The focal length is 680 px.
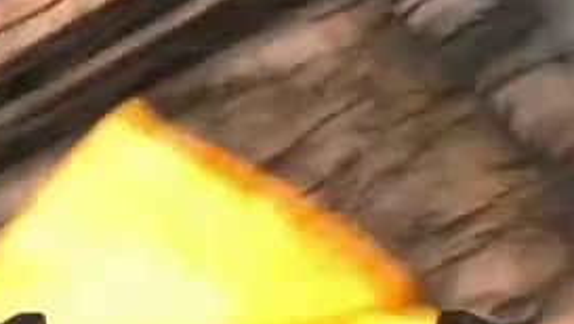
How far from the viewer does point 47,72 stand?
0.43m

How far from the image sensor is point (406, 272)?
1.090ft

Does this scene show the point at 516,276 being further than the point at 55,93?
No

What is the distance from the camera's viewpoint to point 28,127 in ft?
1.39

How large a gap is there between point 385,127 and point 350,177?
35 mm

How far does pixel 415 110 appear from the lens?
0.38 metres

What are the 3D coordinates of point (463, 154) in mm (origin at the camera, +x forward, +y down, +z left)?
(363, -3, -86)

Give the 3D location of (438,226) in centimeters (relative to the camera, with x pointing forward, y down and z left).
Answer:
(34.3, 3.2, -7.1)

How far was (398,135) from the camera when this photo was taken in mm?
377

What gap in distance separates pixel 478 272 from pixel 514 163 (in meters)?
0.06

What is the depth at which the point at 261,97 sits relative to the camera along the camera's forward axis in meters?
0.41

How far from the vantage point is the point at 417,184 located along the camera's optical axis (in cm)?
35.9

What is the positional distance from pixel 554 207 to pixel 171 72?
228mm

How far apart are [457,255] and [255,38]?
18.4cm

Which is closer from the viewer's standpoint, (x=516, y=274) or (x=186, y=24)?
(x=516, y=274)

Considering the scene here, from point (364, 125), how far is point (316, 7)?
0.09m

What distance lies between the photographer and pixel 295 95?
40.5 centimetres

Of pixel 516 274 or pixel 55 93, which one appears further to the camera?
pixel 55 93

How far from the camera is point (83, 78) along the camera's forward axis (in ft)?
1.41

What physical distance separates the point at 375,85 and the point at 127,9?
0.539 feet

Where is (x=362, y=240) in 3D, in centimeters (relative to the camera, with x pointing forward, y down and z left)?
(34.6, 4.0, -3.6)
